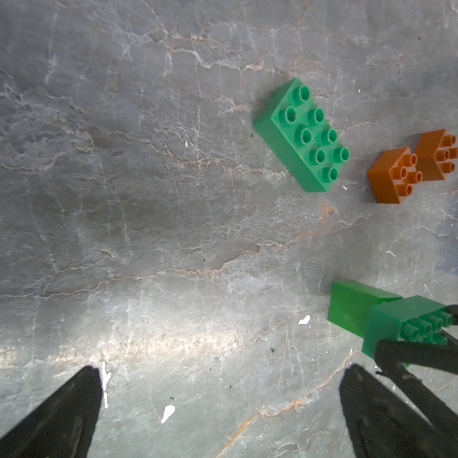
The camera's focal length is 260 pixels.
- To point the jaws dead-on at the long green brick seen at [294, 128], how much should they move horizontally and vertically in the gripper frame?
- Right by 1.8 inches; up by 2.8 inches
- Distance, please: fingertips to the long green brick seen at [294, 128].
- About 5.2 inches
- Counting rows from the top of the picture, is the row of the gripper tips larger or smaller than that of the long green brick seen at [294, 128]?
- Larger
